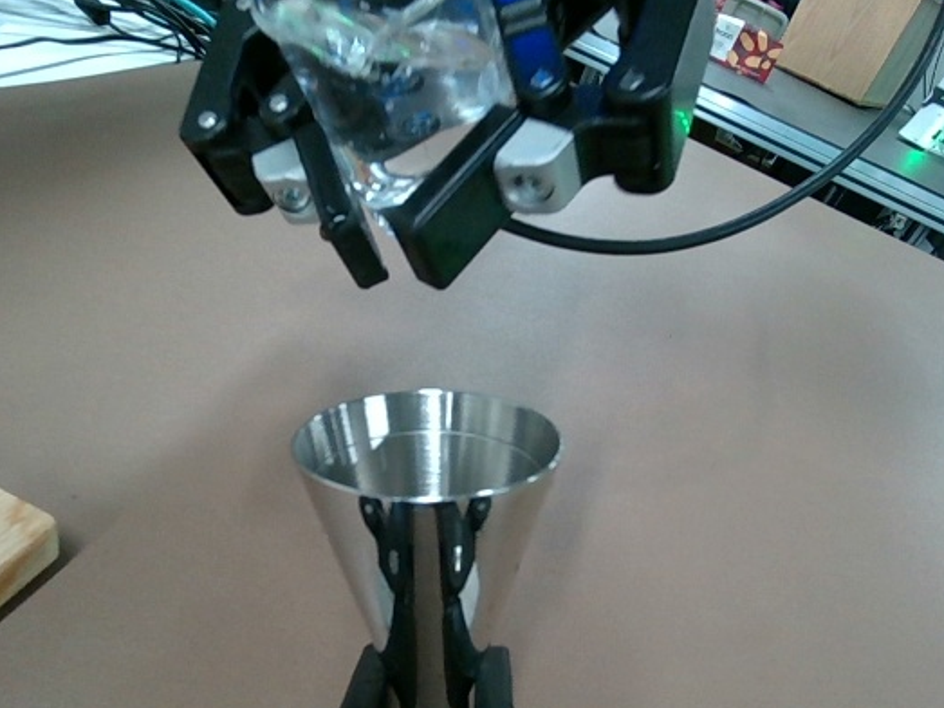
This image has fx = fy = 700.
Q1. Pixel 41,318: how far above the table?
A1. 0 millimeters

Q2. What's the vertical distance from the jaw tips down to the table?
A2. 68 millimeters

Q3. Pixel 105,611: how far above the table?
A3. 0 millimeters

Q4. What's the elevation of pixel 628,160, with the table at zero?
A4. 170 millimeters

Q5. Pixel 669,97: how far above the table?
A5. 188 millimeters

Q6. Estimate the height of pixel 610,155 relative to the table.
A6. 169 millimeters

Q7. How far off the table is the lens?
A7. 215 millimeters

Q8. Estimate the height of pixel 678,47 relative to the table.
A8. 197 millimeters

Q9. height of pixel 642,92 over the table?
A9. 186 millimeters

